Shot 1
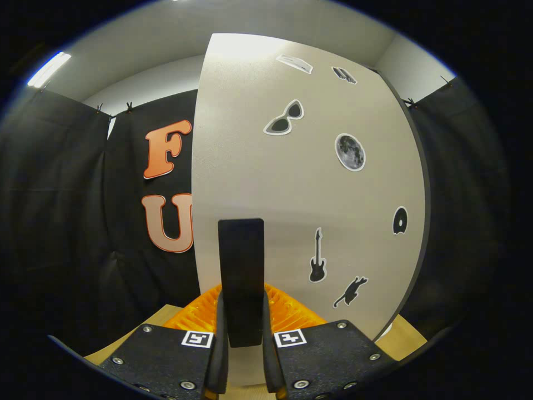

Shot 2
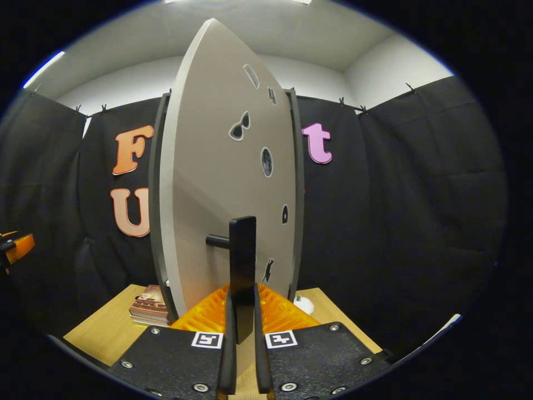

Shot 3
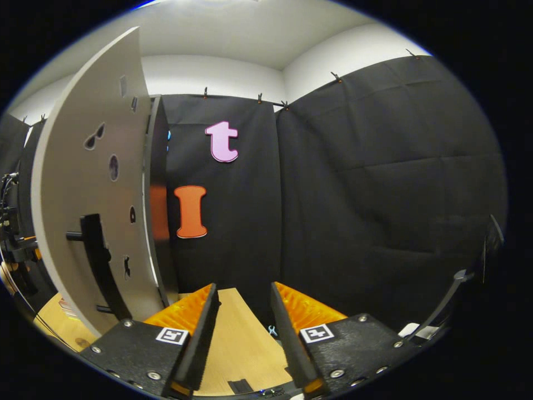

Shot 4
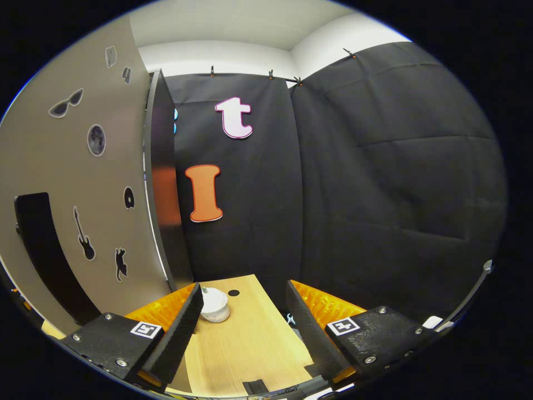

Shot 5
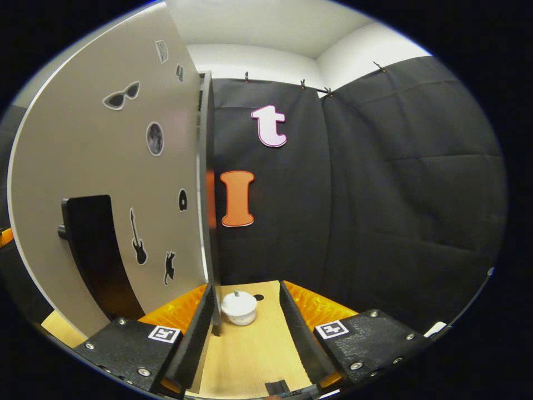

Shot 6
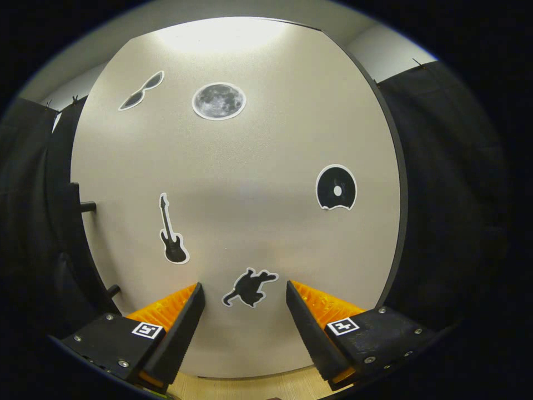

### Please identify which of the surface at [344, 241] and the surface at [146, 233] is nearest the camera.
surface at [146, 233]

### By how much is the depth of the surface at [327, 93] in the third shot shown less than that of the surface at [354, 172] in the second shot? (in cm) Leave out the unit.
23

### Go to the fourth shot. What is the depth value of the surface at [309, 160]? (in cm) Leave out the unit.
103

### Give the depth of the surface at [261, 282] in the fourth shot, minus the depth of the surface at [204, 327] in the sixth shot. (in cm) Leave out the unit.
90

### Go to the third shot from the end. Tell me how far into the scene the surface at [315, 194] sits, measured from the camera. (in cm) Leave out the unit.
101

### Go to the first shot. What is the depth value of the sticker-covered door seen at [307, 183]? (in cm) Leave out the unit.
16

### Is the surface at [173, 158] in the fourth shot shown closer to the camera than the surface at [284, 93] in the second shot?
No.

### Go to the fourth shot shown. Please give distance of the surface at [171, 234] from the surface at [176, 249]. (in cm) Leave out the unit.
7

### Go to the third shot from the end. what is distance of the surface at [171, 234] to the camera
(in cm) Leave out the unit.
46

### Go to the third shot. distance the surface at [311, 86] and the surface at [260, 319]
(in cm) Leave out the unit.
240

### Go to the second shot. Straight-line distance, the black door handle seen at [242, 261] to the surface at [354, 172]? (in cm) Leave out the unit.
115

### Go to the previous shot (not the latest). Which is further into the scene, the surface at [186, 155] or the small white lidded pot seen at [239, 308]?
small white lidded pot seen at [239, 308]

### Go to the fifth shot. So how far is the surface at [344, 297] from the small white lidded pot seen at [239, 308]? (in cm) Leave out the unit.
69

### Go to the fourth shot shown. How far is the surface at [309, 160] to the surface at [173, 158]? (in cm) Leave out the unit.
76

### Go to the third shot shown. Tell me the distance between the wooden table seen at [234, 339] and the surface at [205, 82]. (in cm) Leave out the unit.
220

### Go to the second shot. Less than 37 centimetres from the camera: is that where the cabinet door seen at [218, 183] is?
Yes.

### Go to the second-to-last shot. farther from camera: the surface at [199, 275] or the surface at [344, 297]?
surface at [344, 297]

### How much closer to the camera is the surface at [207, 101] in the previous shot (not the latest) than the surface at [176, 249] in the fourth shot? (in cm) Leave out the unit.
12

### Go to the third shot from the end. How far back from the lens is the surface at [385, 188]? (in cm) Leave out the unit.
62

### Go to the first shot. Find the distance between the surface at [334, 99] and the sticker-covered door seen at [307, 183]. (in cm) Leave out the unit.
12

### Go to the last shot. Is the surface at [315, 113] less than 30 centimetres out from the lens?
Yes.

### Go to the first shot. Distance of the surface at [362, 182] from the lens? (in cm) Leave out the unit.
17

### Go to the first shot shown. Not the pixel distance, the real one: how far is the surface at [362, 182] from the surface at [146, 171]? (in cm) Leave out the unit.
93

